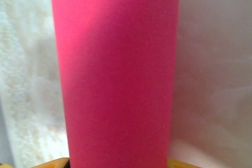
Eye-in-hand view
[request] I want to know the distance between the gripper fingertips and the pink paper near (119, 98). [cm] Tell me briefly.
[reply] Distance from the claw tips to the pink paper near (119, 98) is estimated at 4.7 cm.
